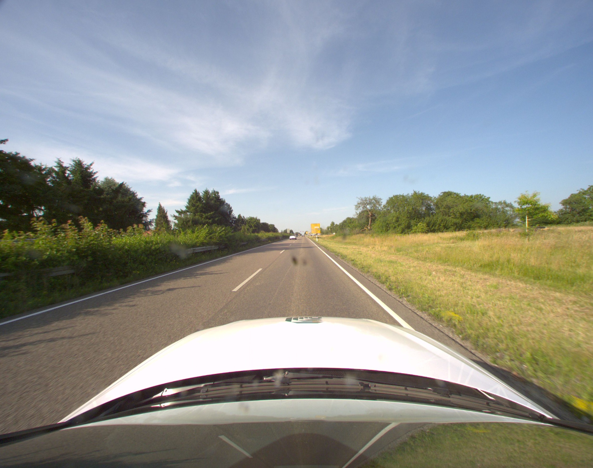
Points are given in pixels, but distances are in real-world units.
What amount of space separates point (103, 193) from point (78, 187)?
118 inches

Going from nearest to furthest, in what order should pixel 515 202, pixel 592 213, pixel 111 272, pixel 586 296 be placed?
pixel 586 296, pixel 111 272, pixel 515 202, pixel 592 213

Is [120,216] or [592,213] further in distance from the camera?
[592,213]

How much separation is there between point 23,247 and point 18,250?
3.8 inches

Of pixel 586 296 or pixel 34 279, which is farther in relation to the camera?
pixel 34 279

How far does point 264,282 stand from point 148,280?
4.29 meters

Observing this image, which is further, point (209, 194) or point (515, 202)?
point (209, 194)

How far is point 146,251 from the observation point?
9365mm

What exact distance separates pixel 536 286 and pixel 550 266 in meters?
1.60

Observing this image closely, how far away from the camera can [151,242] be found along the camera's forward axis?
395 inches

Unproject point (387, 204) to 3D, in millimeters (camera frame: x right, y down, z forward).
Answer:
(18273, -5960, 46817)

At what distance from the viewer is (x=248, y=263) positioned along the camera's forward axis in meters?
11.8

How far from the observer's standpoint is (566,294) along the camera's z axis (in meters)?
5.14

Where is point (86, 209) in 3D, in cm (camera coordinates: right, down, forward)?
(-2757, -291, 2861)

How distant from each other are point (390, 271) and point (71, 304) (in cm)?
917

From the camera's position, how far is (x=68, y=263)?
6.10 m

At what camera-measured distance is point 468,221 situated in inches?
1694

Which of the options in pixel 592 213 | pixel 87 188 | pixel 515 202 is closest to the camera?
pixel 515 202

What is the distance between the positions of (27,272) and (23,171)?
25.9m

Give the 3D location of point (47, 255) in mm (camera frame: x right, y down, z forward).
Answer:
(-6428, 570, 5628)

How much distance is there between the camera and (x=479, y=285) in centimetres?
635

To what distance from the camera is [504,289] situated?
5.99 metres

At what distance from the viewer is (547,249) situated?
342 inches
